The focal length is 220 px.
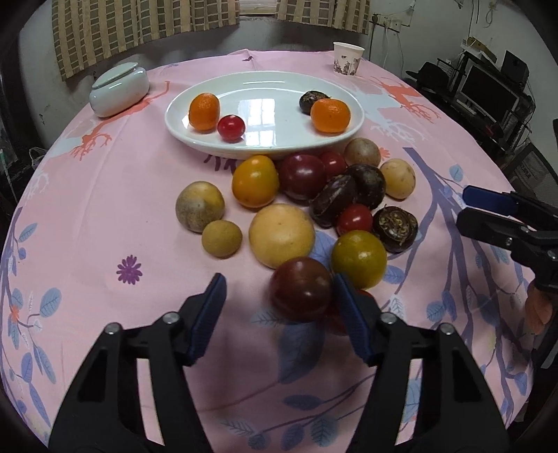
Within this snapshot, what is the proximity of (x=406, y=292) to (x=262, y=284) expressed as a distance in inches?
4.43

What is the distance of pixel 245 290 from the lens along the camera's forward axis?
14.0 centimetres

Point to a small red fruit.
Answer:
[335,322]

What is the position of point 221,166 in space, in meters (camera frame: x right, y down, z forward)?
(-0.058, -0.055, 0.206)

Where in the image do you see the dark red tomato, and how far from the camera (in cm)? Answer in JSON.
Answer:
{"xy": [302, 292], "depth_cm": 11.0}

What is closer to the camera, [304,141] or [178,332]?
[178,332]

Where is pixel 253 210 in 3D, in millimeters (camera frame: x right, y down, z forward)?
(-21, -9, 178)

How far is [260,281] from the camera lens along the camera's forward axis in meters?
0.144

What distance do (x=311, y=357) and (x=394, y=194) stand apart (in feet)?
0.532

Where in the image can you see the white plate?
[352, 104]

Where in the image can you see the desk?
(87, 209)

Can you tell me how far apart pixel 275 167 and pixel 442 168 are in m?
0.247

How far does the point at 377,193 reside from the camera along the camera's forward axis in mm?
158

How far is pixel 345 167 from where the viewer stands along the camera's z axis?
188 millimetres

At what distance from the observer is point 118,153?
8.42 inches

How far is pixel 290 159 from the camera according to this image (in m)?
0.167

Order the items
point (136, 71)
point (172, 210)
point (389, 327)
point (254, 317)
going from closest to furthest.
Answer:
1. point (389, 327)
2. point (254, 317)
3. point (172, 210)
4. point (136, 71)

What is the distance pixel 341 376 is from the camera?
106 mm

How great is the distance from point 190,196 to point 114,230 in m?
0.091

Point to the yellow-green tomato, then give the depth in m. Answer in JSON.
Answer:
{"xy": [359, 259], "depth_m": 0.123}

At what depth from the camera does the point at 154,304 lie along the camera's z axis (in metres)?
0.127

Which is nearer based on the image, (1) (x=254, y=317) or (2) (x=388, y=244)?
(1) (x=254, y=317)
